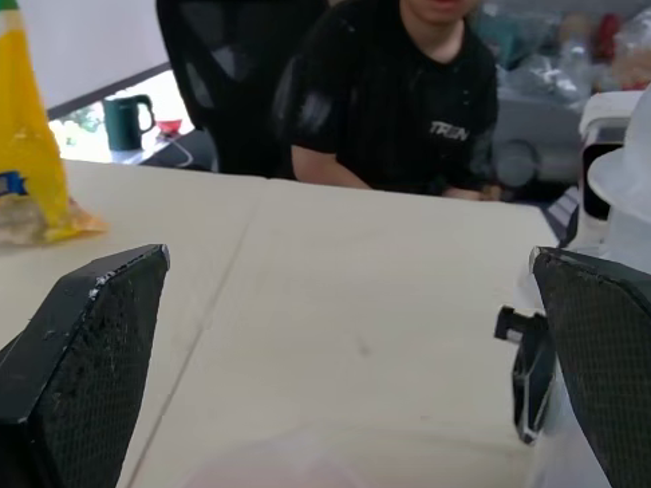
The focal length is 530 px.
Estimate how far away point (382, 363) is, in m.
0.437
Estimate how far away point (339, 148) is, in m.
0.978
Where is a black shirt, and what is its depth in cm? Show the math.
Position in the image: (417, 102)
Opposite edges: (304, 45), (490, 144)
Span in pixels = √((490 − 304)² + (144 − 45)²) = 211 px
Physical span ≈ 40.3 cm
Depth = focal length × physical span ÷ span in pixels = 530 × 40.3 ÷ 211 = 101.2 cm
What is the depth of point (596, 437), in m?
0.081
